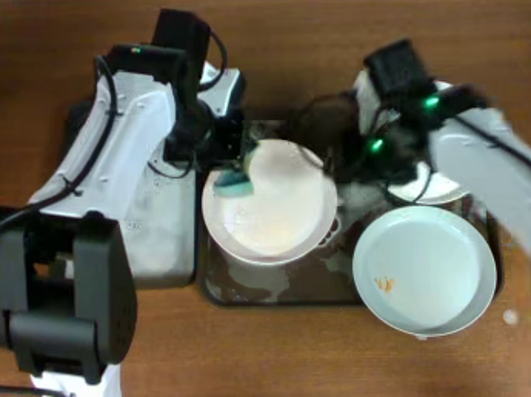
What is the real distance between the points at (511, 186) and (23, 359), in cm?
40.4
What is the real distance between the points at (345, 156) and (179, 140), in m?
0.188
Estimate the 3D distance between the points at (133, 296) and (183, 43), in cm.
29.0
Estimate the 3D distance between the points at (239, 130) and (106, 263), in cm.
34.4
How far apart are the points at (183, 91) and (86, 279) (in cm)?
23.3
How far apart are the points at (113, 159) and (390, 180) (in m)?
0.363
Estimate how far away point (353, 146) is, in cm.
81.1
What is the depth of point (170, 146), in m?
0.839
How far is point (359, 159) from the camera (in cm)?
81.2
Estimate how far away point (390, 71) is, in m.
0.713
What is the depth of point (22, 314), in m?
0.528
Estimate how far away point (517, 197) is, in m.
0.547
